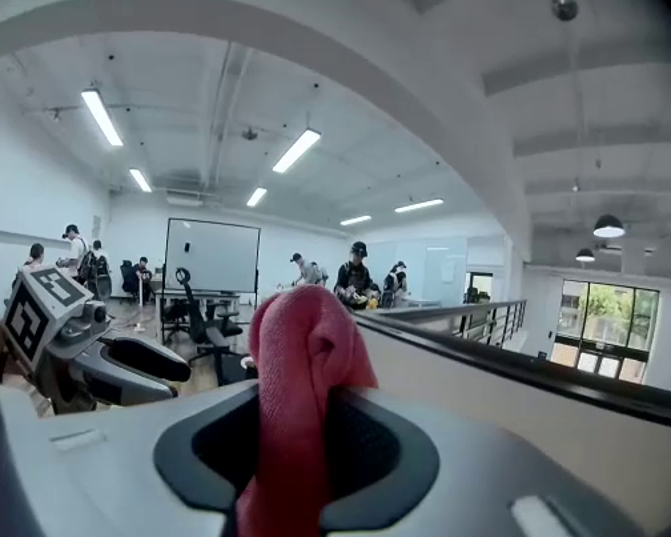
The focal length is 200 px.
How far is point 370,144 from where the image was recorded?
143.01 inches

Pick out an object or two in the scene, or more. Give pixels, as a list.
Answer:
- cloth (298, 392)

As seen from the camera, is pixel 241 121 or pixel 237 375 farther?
pixel 241 121

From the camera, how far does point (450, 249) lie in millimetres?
4994

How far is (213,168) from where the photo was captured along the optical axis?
3.91m

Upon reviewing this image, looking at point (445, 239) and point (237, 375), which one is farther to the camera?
point (445, 239)

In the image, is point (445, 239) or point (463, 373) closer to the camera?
point (463, 373)

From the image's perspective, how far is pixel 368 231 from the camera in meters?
6.84

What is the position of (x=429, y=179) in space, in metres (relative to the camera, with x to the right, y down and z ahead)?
(2.302, -2.158, 4.602)

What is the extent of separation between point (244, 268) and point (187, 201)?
12.421ft

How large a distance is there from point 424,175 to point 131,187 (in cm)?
752.2

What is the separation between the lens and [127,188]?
11.734 feet

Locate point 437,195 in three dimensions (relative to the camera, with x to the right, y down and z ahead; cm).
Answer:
(271.4, -193.9, 505.5)

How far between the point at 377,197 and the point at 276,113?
380.9cm

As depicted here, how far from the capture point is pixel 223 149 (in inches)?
128.51

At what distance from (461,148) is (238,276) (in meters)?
2.71

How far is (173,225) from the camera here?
78.41 inches

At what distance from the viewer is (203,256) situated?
220.8cm
